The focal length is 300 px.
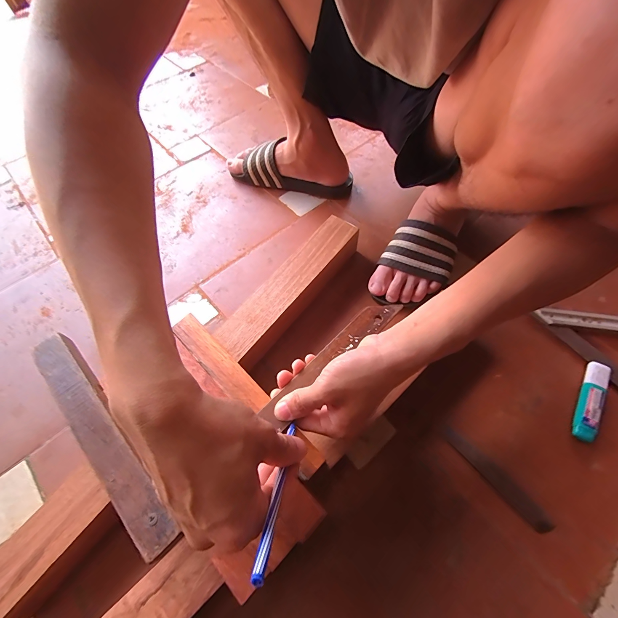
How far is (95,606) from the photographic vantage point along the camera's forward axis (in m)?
0.319

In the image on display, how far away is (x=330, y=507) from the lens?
34.9cm

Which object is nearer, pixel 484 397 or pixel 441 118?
pixel 441 118

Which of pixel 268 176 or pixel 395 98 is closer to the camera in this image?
pixel 395 98

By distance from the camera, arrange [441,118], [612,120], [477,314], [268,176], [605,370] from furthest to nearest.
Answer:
[268,176], [605,370], [441,118], [477,314], [612,120]

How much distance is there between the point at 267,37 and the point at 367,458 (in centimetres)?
56.6

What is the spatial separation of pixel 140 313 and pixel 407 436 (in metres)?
0.343

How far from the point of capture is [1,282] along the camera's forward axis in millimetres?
523

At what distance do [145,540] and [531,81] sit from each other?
38.6 centimetres

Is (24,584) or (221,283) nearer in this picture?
(24,584)

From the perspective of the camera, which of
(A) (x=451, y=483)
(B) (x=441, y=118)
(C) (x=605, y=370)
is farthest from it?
(C) (x=605, y=370)

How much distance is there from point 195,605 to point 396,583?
0.656 ft

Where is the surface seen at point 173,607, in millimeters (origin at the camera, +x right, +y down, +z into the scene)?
(-123, 271, 276)

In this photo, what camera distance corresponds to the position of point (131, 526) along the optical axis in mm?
248

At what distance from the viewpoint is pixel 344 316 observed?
1.541 feet

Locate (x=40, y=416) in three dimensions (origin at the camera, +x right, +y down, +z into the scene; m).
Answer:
(-0.367, 0.148, 0.415)

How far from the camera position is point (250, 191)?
2.051 feet

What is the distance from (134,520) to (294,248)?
43.1 centimetres

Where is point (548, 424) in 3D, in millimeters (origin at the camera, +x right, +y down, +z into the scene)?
(306, 147, 388)

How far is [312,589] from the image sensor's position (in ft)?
1.042

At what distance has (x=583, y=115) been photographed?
0.421ft

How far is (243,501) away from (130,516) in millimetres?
141

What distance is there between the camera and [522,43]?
161mm
